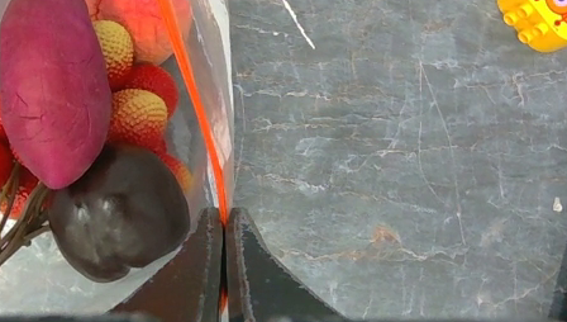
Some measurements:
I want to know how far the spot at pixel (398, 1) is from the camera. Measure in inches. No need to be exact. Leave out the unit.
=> 15
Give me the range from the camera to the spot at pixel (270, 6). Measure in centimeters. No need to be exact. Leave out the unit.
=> 37
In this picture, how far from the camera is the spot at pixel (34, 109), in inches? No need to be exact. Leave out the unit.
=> 8
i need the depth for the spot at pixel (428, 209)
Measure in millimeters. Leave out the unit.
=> 382
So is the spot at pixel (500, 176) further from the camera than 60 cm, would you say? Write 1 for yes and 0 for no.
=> 0
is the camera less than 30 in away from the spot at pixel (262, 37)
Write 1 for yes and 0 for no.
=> 1
